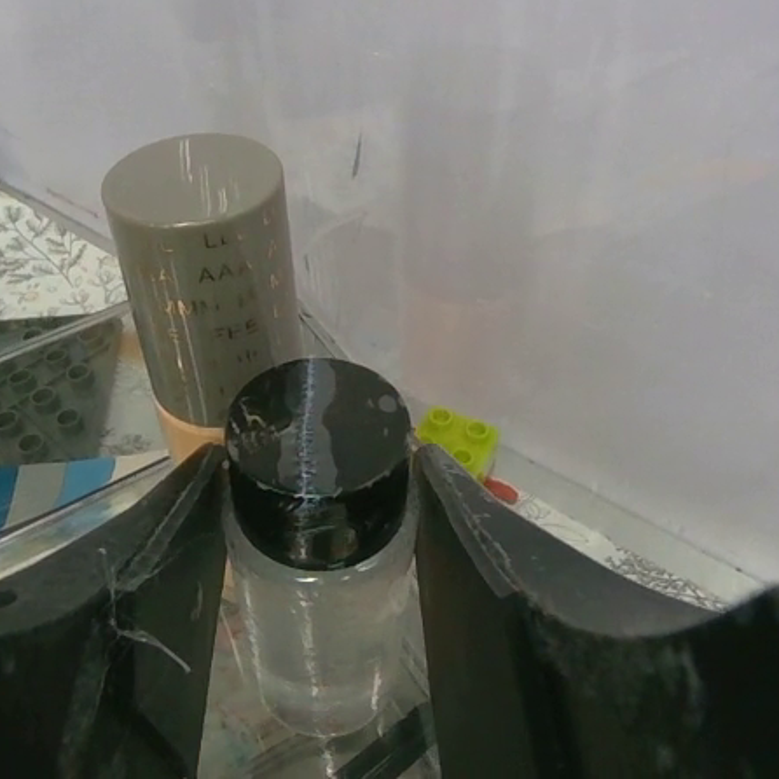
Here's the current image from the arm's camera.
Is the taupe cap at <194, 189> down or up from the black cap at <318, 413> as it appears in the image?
up
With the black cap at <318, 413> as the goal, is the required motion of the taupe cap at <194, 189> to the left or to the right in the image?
right
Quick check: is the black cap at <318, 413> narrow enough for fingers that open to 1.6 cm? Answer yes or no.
no
